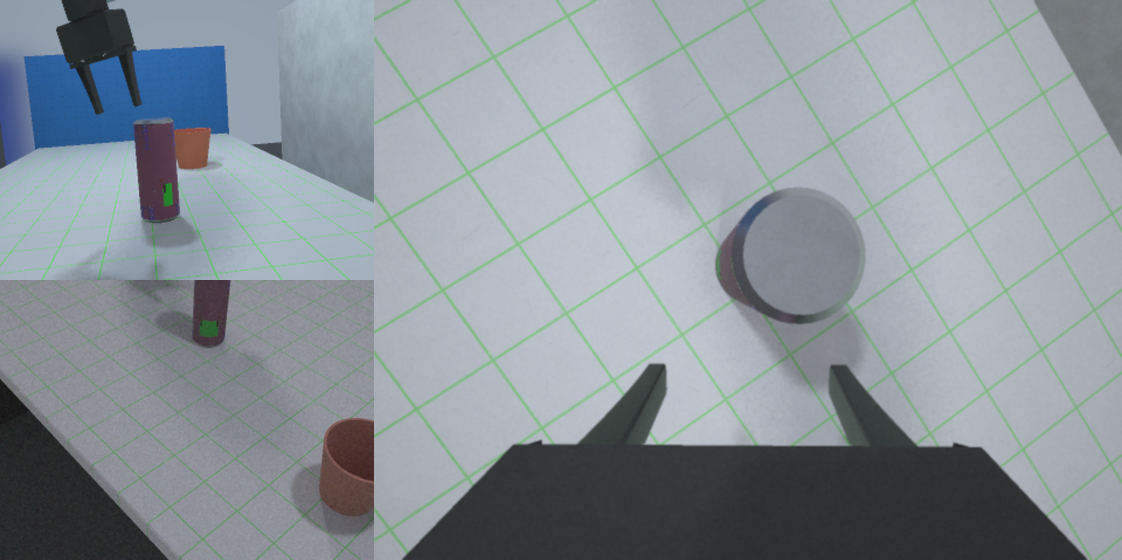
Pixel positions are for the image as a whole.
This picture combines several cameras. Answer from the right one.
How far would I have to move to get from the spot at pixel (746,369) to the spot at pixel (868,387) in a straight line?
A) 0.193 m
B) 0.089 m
B)

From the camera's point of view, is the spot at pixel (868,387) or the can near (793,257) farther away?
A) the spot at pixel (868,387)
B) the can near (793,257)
A)

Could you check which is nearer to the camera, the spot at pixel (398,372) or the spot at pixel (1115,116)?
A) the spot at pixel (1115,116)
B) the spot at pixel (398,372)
B)

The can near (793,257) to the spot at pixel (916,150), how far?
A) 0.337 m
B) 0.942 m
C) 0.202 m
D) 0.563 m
C)

